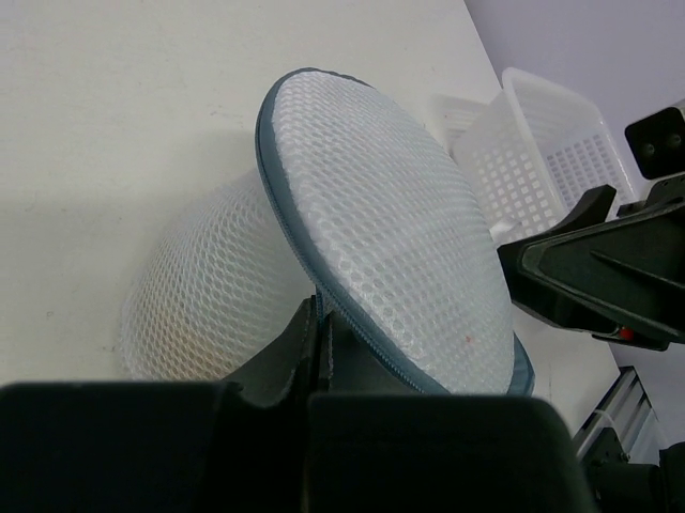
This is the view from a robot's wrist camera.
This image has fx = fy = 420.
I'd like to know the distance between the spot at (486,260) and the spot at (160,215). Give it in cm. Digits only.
18.8

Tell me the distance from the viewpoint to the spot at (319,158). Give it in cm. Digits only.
13.1

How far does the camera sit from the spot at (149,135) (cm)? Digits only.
26.4

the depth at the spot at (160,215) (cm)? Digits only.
25.2

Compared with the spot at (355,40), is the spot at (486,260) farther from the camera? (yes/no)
no

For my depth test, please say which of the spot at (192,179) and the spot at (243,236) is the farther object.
spot at (192,179)

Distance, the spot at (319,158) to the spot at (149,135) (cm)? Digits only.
18.2

